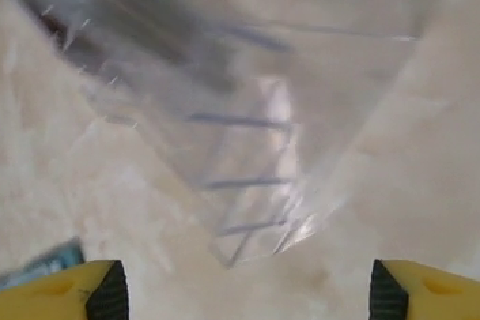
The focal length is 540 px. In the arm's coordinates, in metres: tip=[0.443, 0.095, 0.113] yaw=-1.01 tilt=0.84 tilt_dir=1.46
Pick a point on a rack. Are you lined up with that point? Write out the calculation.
Rack: at (246, 147)
Going straight down, the gripper lands at: (452, 202)
Offset right in the image ≈ -0.084 m
Offset up in the image ≈ 0.014 m
Image right, in the arm's axes = (cos(yaw), sin(yaw)) = (cos(-1.01), sin(-1.01)) = (0.532, -0.847)
Image up, in the arm's axes = (-sin(yaw), cos(yaw)) = (0.847, 0.532)
Move = offset right × image right + offset up × image up = -0.084 × (0.532, -0.847) + 0.014 × (0.847, 0.532) = (-0.033, 0.079) m
New position = tip + move = (0.443, 0.095) + (-0.033, 0.079) = (0.410, 0.174) m
Length of the move = √((-0.033)² + 0.079²) = 0.086 m
Lined up (within 0.02 m)? 0.086 ≥ 0.02, so no
